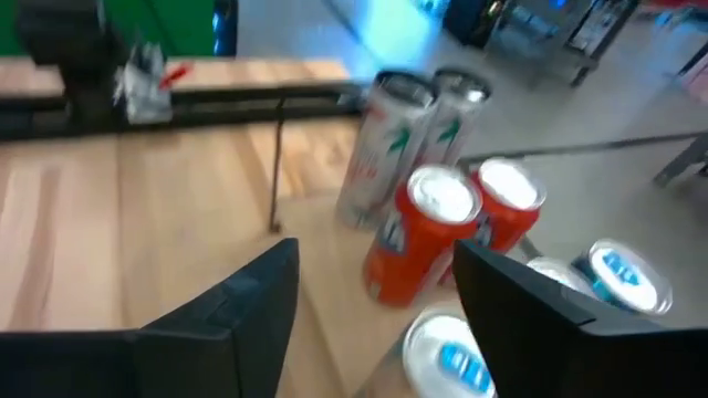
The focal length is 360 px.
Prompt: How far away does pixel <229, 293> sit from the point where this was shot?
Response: Roughly 7.0 cm.

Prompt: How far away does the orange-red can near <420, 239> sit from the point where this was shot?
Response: Roughly 25.1 cm.

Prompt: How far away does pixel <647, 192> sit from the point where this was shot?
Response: Roughly 220.7 cm.

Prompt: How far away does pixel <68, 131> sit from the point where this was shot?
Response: Roughly 42.9 cm.

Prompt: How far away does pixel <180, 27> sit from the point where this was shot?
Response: Roughly 128.7 cm.

